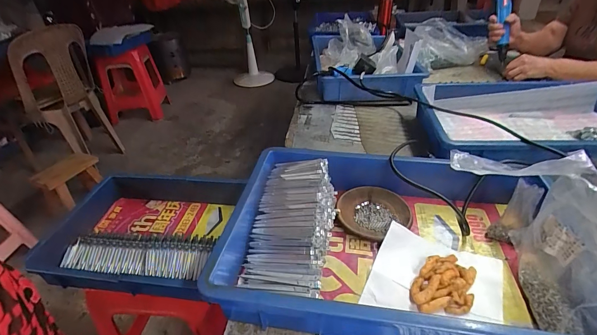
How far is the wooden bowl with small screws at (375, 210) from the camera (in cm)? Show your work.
Edge pixels: (337, 213), (412, 213)
True span ~ 11.9 cm
Span in pixels = 412 - 337 = 75 px
Focal length ~ 320 px
Distance from the camera = focal length * true span / span in pixels = 320 * 11.9 / 75 = 50.8 cm
